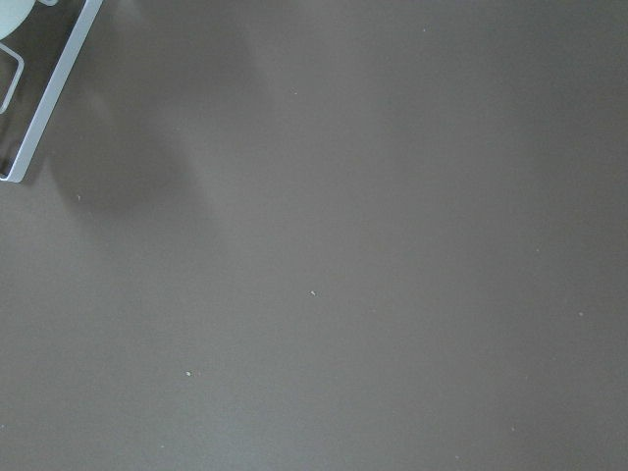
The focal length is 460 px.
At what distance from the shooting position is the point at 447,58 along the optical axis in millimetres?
315

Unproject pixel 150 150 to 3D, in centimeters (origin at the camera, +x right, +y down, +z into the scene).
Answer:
(-11.8, -6.3, 32.8)

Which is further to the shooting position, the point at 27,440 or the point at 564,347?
the point at 27,440

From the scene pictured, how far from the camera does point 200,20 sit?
0.324m

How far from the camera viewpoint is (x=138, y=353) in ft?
1.092

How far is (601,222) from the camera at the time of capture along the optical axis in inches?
12.32

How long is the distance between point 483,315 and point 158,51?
0.296 metres

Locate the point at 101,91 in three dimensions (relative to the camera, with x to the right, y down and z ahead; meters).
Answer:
(-0.154, -0.106, 0.329)

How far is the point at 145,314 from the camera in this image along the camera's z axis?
13.07 inches

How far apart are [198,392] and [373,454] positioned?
0.133 metres

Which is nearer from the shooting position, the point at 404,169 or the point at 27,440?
the point at 404,169

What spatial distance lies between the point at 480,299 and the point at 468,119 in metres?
0.126

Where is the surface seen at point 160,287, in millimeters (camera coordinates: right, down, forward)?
(-112, 36, 331)

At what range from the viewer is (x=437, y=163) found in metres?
0.318

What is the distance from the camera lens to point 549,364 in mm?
317

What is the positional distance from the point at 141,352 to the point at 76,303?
61mm

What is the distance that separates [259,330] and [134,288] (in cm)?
9.6

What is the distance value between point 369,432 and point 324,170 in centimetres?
18.9

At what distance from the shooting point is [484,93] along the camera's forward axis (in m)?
0.315

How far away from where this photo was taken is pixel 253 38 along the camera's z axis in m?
0.322
